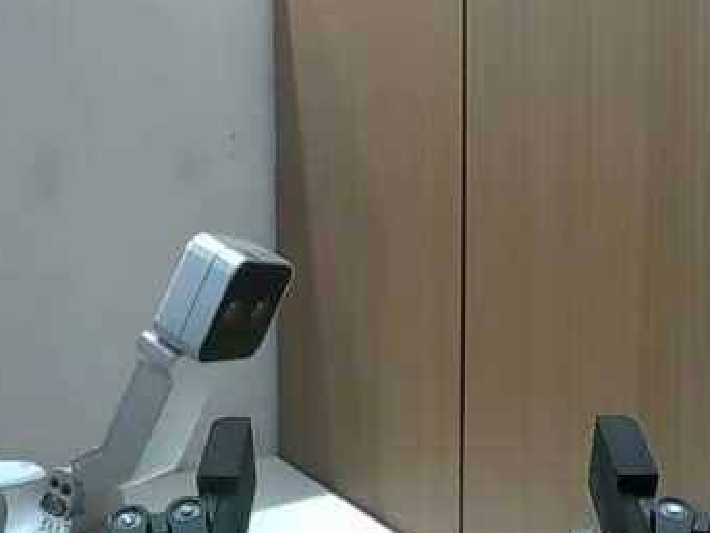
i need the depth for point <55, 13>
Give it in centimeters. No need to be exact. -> 81
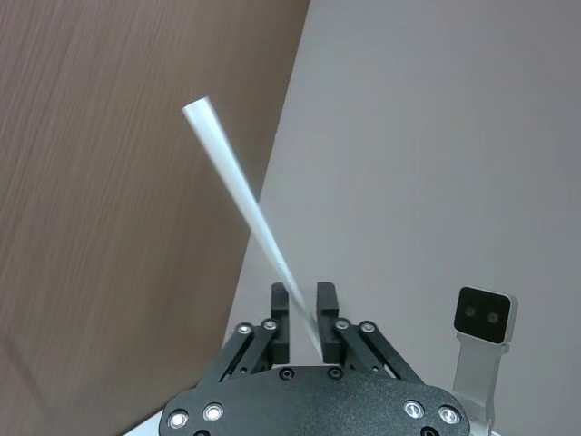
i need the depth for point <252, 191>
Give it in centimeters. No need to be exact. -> 81
